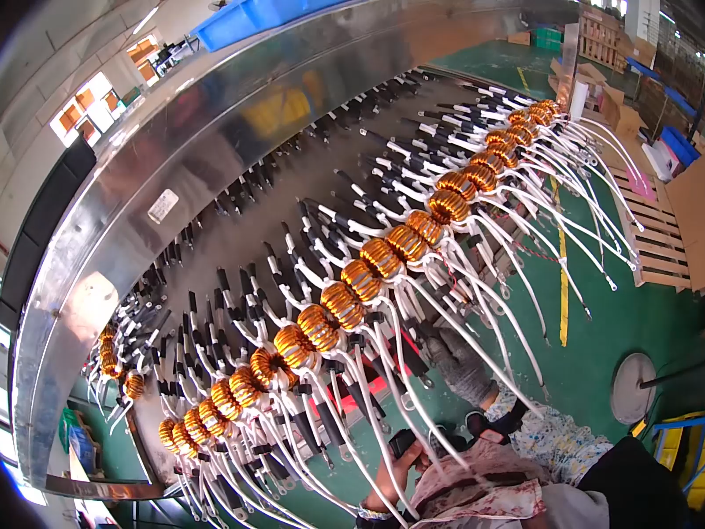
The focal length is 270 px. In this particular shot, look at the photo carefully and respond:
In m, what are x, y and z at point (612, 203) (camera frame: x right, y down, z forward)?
(0.586, -0.140, 0.387)

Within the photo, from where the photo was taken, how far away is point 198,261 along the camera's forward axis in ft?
2.19

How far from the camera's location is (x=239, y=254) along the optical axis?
1.987ft

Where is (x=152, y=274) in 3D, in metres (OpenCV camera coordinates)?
(-0.618, 0.031, 0.668)

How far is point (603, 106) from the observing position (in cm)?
151.2

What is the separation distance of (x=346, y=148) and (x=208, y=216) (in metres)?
0.45

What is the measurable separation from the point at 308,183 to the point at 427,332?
1.569 feet

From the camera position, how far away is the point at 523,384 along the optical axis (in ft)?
3.33

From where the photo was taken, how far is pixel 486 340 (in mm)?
1113

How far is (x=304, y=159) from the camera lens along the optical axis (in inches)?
30.66

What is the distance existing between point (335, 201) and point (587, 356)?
1.40 meters

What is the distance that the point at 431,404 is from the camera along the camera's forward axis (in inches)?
43.54

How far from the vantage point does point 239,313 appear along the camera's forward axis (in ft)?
1.54

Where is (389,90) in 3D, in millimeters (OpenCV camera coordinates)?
(118, -594, 784)

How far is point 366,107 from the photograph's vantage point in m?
0.77
